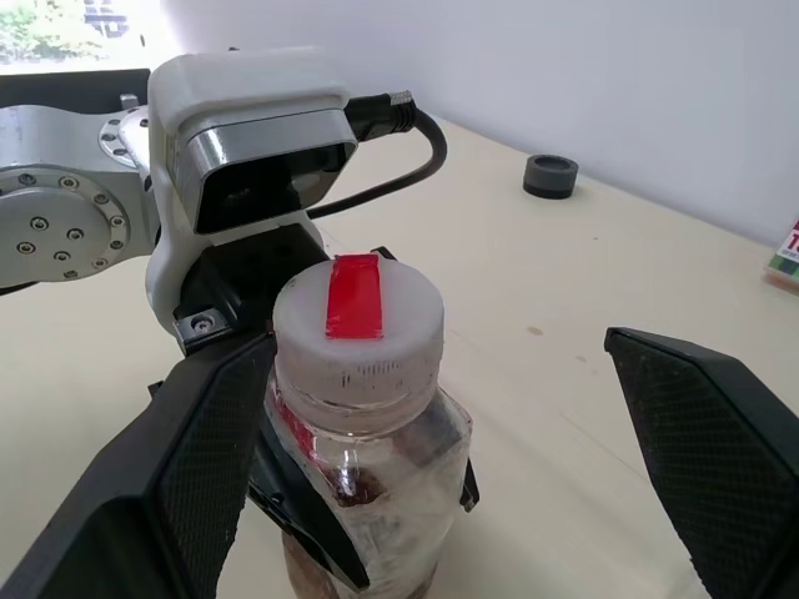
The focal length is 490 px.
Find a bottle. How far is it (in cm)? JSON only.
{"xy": [358, 411], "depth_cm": 10.9}
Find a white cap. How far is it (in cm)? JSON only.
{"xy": [390, 371], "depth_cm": 10.3}
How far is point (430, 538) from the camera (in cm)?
14.0
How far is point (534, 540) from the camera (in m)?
0.254
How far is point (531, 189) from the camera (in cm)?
61.2
